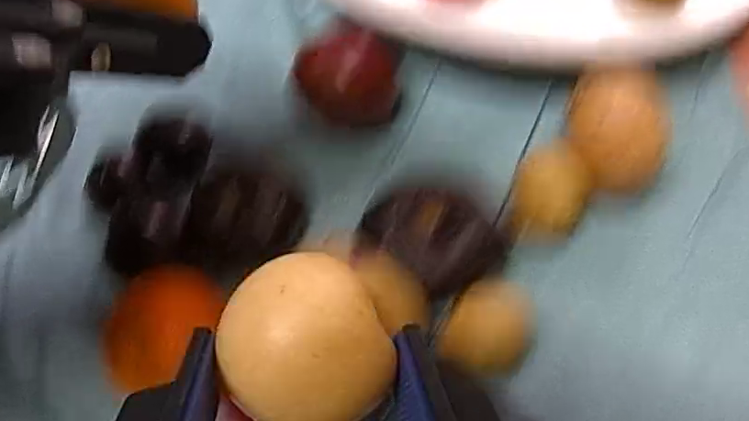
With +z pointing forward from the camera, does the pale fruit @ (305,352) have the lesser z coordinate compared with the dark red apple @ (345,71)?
Yes.
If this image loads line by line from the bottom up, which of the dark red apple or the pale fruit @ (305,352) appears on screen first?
The pale fruit.
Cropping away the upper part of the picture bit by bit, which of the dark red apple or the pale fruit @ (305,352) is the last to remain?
The pale fruit.
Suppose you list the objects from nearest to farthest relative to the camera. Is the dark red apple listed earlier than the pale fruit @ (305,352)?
No.
